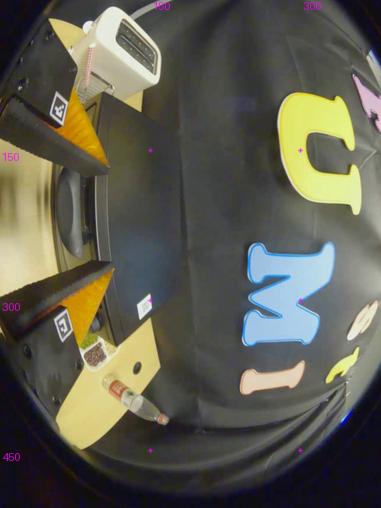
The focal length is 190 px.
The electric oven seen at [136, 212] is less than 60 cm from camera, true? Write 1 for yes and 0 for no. 1
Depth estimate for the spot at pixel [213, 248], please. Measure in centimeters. roughly 49.4 cm
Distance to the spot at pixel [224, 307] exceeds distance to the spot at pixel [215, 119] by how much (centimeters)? roughly 15.0 cm
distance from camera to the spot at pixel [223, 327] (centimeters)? roughly 54.9 cm
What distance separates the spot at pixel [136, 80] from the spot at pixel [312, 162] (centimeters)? roughly 49.3 cm
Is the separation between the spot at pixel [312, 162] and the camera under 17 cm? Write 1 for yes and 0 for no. 0
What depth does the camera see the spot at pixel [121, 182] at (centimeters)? roughly 20.7 cm
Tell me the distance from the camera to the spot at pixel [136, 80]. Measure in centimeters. roughly 22.8 cm
